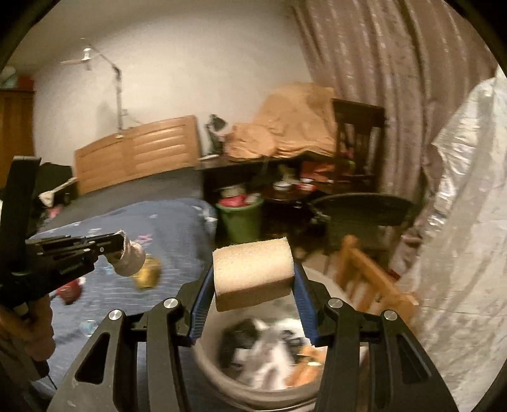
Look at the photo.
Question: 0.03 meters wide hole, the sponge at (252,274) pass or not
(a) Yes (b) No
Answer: (b) No

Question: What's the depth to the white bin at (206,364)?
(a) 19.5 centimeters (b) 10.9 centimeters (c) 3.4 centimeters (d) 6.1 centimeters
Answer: (a) 19.5 centimeters

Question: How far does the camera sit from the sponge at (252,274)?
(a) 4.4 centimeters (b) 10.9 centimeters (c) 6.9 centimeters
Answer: (b) 10.9 centimeters

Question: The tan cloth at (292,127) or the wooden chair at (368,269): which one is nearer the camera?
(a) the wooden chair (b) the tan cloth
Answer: (a) the wooden chair

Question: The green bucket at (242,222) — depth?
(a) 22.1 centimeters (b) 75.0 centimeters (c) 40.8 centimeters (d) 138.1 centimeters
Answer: (d) 138.1 centimeters

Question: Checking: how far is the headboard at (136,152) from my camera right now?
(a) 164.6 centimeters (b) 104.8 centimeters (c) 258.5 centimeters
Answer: (a) 164.6 centimeters

